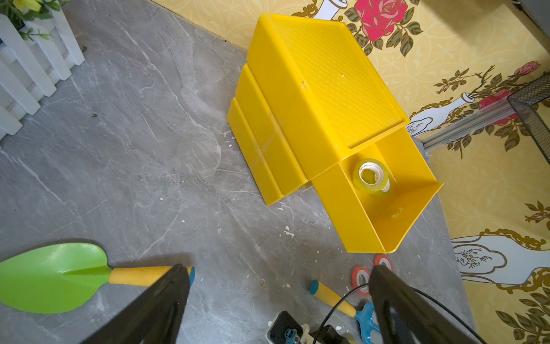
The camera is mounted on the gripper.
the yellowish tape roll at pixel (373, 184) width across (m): 0.05
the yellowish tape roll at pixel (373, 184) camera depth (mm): 285
